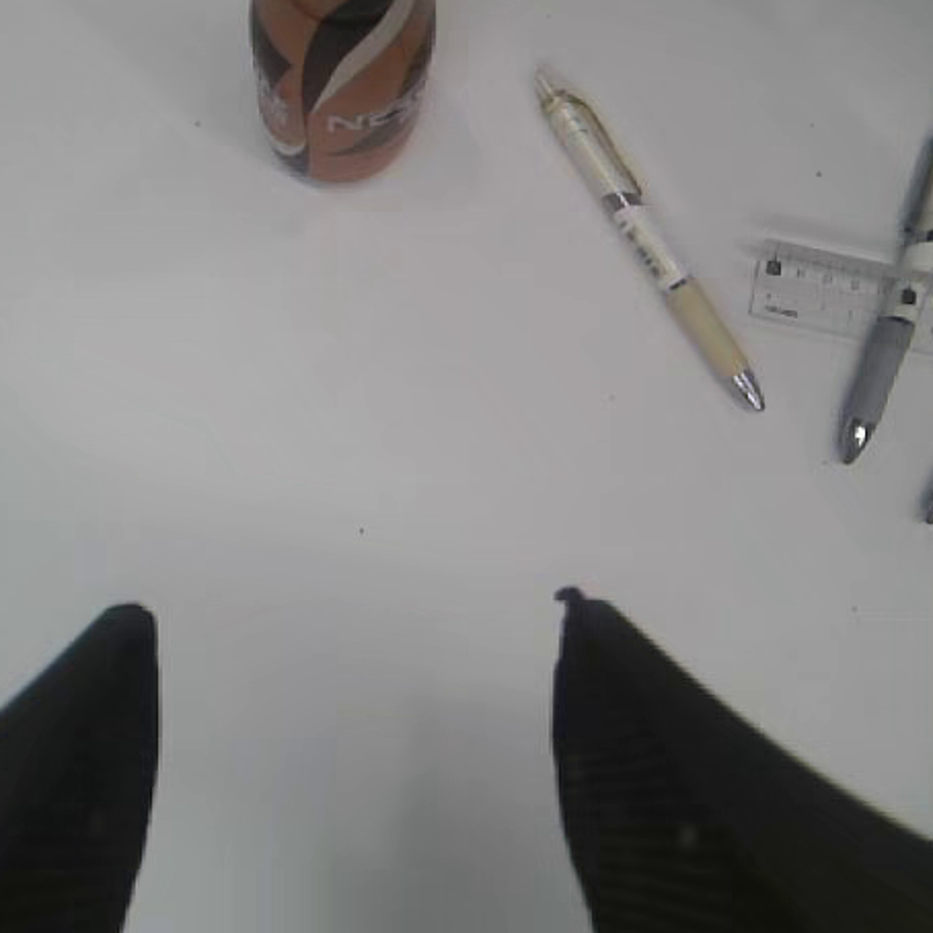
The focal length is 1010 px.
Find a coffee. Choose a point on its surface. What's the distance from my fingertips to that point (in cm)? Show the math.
Where the fingertips would meet: pixel (358, 675), depth ~ 12.0 cm
Coffee: pixel (342, 58), depth ~ 28.3 cm
Ahead = object depth - fingertip depth = 28.3 - 12.0 = 16.3 cm
Right of the fingertips ~ -0.2 cm
Down from the fingertips ~ -13.0 cm
Distance = sqrt(ahead**2 + right**2 + down**2) = sqrt(16.3**2 + (-0.2)**2 + (-13.0)**2) = 20.9 cm
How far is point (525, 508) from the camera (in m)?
0.367
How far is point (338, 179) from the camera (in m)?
0.367
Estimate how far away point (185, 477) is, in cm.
36.3
